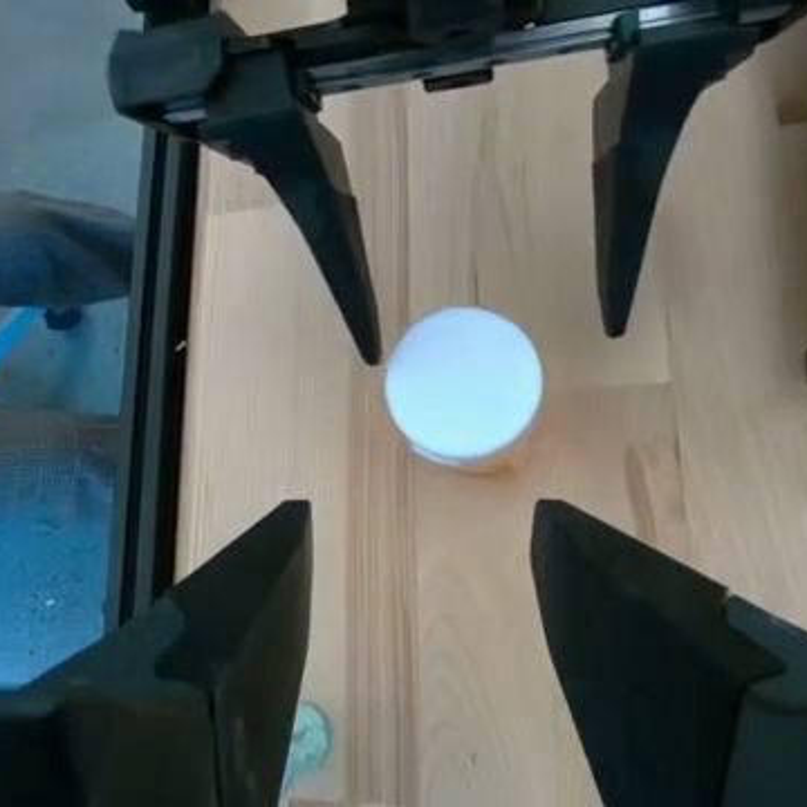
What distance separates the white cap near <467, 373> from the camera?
21.1 centimetres
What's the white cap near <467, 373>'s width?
4.4 centimetres
